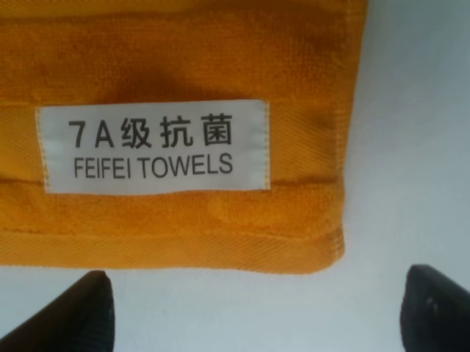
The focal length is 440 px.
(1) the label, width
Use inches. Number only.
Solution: 1.2
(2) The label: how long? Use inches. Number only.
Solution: 3.1
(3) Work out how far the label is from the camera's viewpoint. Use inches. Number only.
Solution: 5.8
